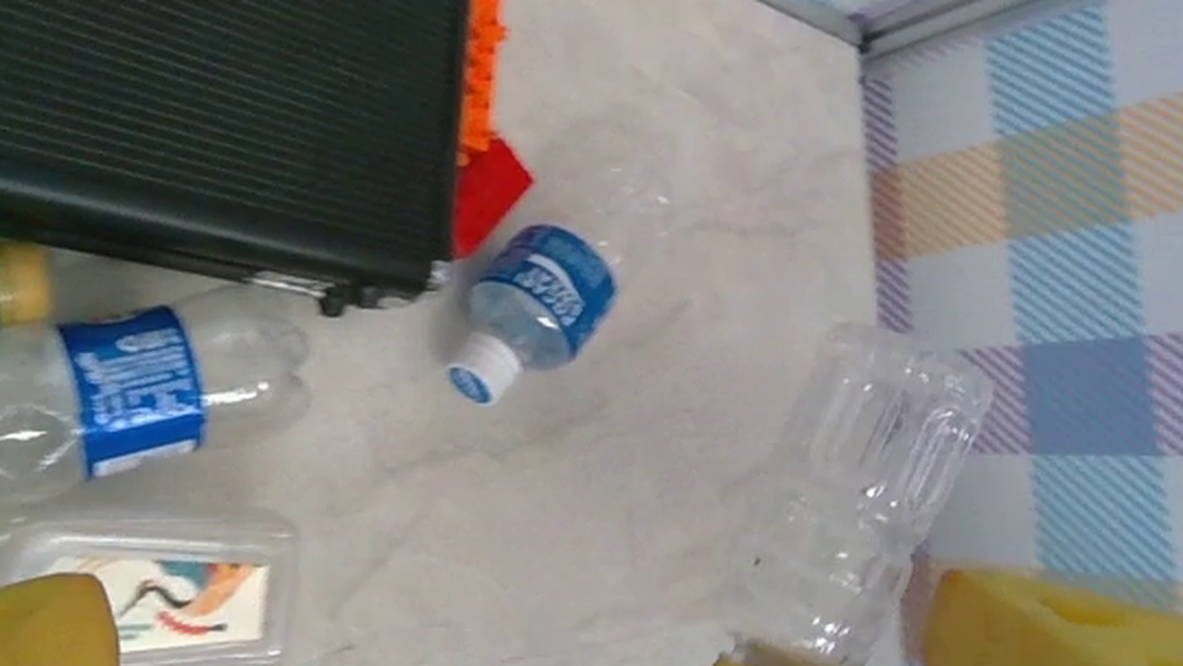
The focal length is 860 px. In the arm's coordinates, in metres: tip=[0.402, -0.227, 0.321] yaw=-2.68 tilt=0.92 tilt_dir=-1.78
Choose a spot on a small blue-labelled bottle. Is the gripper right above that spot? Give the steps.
Small blue-labelled bottle: pixel (535, 303)
Where the gripper would land: (36, 531)
Error right in the image ≈ 0.202 m
Error up in the image ≈ 0.098 m
Image right, in the arm's axes = (cos(yaw), sin(yaw)) = (cos(-2.68), sin(-2.68)) = (-0.895, -0.445)
Image up, in the arm's axes = (-sin(yaw), cos(yaw)) = (0.445, -0.895)
Move = error right × image right + error up × image up = 0.202 × (-0.895, -0.445) + 0.098 × (0.445, -0.895) = (-0.137, -0.178) m
New position = tip + move = (0.402, -0.227) + (-0.137, -0.178) = (0.265, -0.405) m
Distance to move = √((-0.137)² + (-0.178)²) = 0.225 m
Lined up (within 0.02 m)? 0.225 ≥ 0.02, so no
